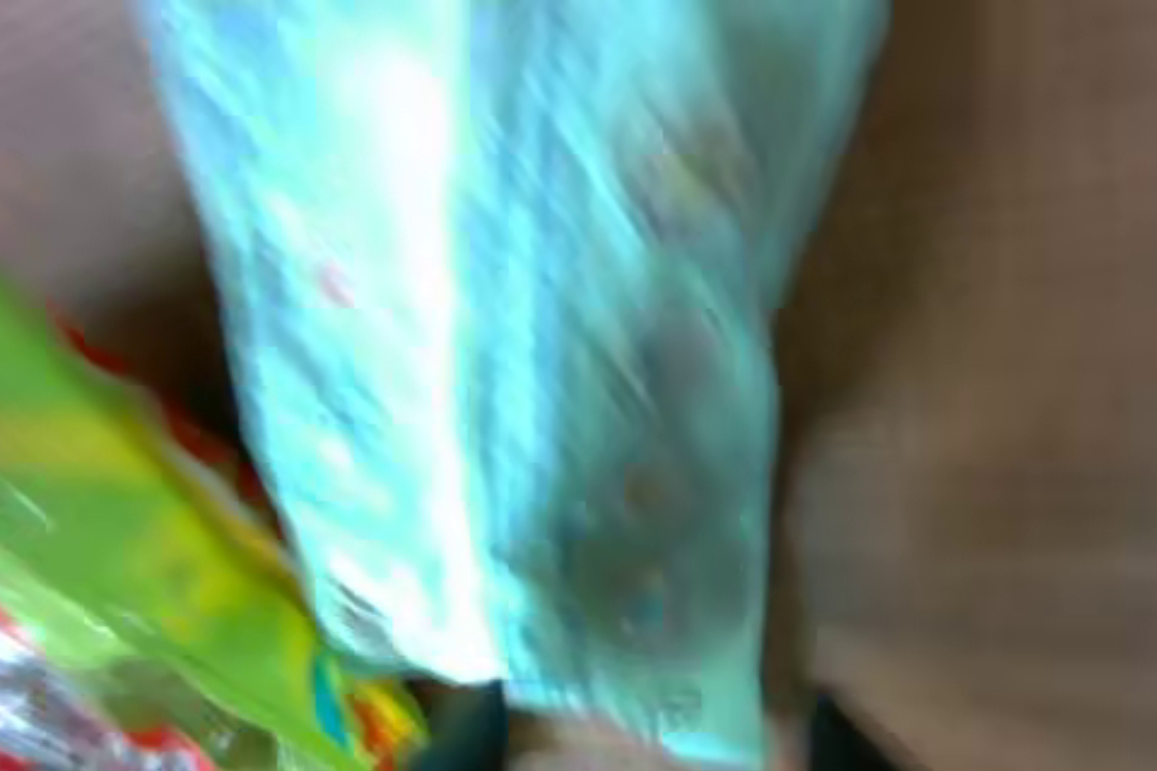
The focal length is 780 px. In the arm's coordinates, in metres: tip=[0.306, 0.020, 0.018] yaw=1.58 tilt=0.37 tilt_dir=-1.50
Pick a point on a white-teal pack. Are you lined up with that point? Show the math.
White-teal pack: pixel (509, 179)
Going straight down, the gripper lands at: (730, 574)
Offset right in the picture ~ -0.013 m
Offset up in the picture ~ 0.062 m
Picture right, in the arm's axes = (cos(yaw), sin(yaw)) = (cos(1.58), sin(1.58)) = (-0.009, 1.000)
Picture up, in the arm's axes = (-sin(yaw), cos(yaw)) = (-1.000, -0.009)
Move = offset right * picture right + offset up * picture up = -0.013 * (-0.009, 1.000) + 0.062 * (-1.000, -0.009) = (-0.062, -0.014) m
Target = tip + move = (0.306, 0.020) + (-0.062, -0.014) = (0.244, 0.006) m
Length of the move = sqrt((-0.062)**2 + (-0.014)**2) = 0.064 m
Lined up (within 0.02 m)? 0.064 >= 0.02, so no
